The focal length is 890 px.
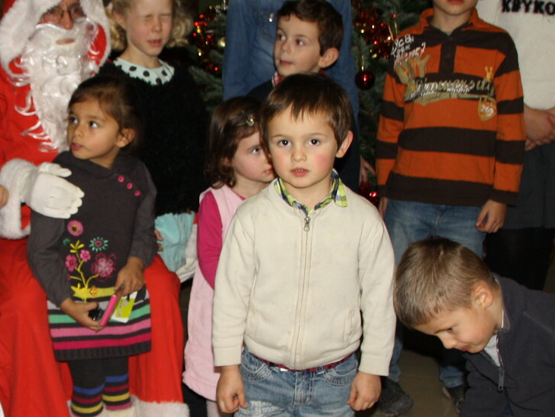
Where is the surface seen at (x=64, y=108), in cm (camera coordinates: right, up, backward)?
(-71, 34, -294)

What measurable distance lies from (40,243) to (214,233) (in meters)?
0.52

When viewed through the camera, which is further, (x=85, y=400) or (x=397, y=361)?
(x=397, y=361)

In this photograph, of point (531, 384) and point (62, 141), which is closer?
point (531, 384)

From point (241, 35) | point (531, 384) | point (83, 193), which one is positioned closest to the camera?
point (531, 384)

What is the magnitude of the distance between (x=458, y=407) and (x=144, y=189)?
144 cm

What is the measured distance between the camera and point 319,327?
7.37 feet

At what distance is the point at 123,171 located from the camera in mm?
2672

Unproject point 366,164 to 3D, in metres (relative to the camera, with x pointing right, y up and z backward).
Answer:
(0.34, 0.17, -3.70)

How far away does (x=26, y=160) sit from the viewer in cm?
284

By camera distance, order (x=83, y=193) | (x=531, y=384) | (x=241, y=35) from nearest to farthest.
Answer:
(x=531, y=384), (x=83, y=193), (x=241, y=35)

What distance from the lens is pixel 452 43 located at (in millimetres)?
2986

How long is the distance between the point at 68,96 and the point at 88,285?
0.69 meters

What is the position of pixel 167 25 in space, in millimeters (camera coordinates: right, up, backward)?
(-358, 600, -2914)

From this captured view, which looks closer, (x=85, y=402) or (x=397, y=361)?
(x=85, y=402)

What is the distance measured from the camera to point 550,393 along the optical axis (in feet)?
7.29

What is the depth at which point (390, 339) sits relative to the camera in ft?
7.48

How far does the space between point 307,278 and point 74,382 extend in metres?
0.93

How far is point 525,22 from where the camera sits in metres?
3.29

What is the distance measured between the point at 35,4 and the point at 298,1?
869 mm

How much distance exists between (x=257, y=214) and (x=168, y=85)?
0.91 m

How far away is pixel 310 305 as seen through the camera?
2.23 meters

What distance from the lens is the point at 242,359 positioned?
238cm
